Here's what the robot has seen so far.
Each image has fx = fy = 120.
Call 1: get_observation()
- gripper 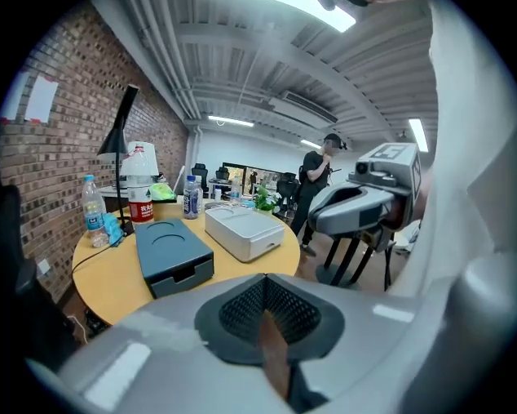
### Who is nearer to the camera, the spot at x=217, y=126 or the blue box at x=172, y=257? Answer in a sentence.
Pretty sure it's the blue box at x=172, y=257.

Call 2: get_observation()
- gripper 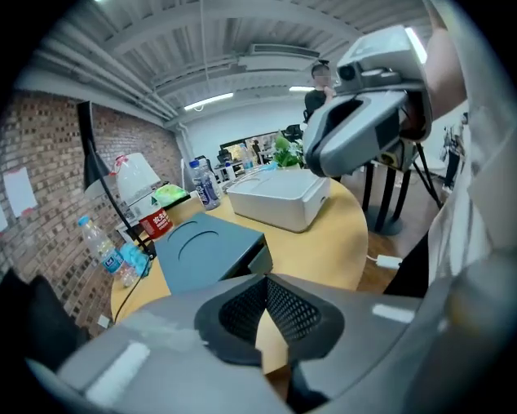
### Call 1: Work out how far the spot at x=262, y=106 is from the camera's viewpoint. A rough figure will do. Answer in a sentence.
That's 2.1m.

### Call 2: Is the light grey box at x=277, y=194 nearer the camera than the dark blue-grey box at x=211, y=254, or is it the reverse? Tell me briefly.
The dark blue-grey box.

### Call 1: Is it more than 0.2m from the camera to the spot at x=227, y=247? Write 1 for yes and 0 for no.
1

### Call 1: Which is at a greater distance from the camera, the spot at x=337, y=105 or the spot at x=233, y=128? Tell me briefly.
Probably the spot at x=233, y=128.

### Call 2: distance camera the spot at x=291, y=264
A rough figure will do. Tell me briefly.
0.2m from the camera.

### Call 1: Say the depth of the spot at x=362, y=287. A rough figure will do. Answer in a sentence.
It's 1.0m away.

